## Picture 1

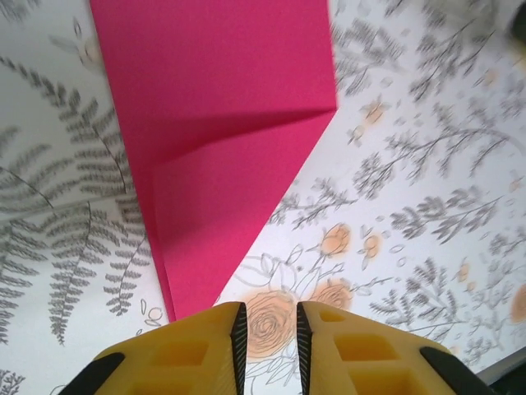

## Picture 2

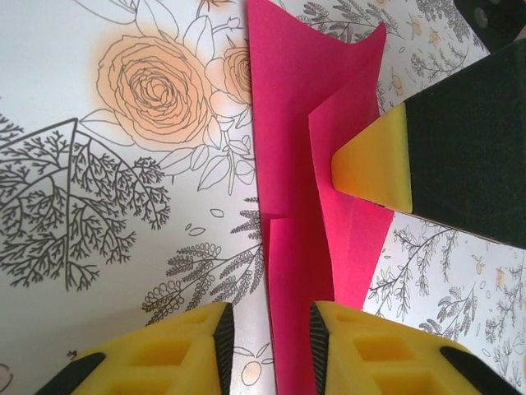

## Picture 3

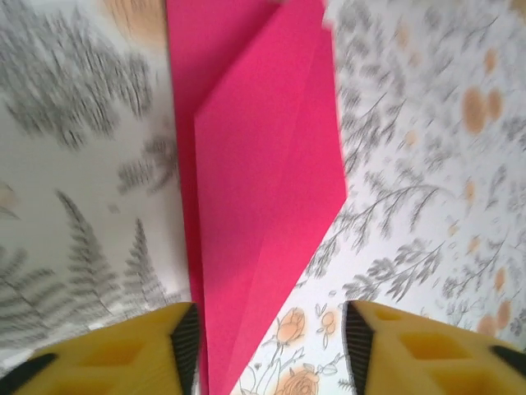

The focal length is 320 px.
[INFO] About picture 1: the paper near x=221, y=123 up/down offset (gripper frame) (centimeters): up: 4
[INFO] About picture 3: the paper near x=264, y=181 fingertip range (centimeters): 7
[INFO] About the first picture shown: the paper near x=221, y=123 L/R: left
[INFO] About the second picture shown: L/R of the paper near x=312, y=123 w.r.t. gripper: right
